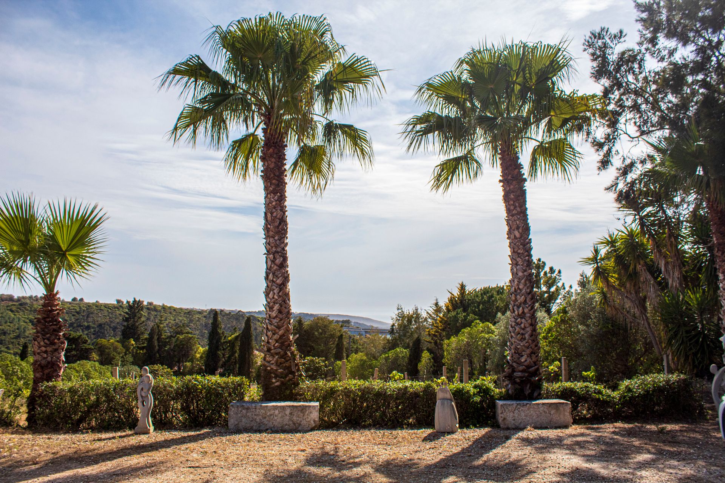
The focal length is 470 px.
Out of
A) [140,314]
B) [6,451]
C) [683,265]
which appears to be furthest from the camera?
[140,314]

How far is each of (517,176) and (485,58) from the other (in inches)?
97.9

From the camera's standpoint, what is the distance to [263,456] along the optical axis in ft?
20.4

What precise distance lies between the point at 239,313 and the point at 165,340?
29.1m

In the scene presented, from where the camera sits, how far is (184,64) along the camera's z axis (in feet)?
29.7

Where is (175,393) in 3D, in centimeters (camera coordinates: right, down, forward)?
(-347, 282, 872)

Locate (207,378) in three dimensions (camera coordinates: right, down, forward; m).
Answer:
(-2.97, 2.63, 9.01)

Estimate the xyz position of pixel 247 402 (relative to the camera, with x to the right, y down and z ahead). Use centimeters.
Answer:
(-204, 285, 831)

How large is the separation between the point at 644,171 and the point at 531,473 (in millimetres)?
9806

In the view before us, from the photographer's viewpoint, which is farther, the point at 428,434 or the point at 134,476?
the point at 428,434

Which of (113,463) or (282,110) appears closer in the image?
(113,463)

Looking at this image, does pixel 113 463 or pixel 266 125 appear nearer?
pixel 113 463

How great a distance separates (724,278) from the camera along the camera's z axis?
962cm

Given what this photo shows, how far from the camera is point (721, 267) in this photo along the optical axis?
9.69 metres

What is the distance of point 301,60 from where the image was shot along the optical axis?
30.5 feet

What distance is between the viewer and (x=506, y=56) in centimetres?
945

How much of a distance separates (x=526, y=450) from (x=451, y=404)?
167cm

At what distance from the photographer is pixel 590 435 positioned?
727 centimetres

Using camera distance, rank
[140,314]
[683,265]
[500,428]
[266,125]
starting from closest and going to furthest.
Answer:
[500,428] < [266,125] < [683,265] < [140,314]

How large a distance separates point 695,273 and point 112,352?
3667 cm

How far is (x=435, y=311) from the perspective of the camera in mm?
43500

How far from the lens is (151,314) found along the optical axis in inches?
2406

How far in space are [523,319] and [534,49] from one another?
532 cm
